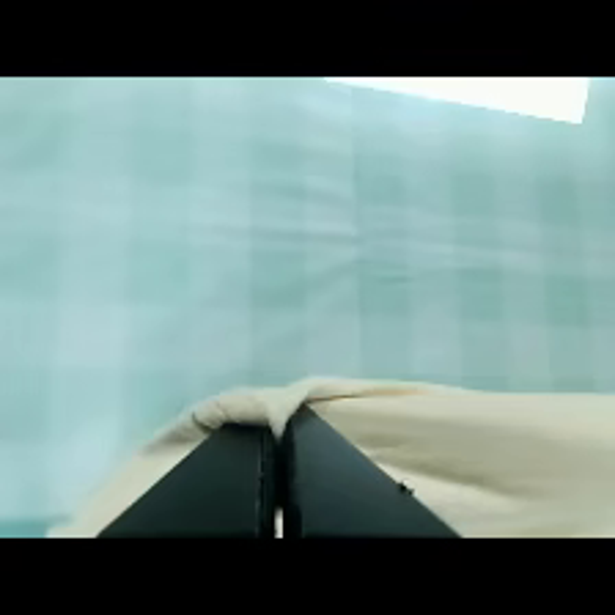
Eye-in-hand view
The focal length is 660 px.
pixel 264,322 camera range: 16.5 in
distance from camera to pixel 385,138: 18.8 in
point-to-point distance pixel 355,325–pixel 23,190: 8.8 in
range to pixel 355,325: 17.4 in
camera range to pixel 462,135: 19.7 in
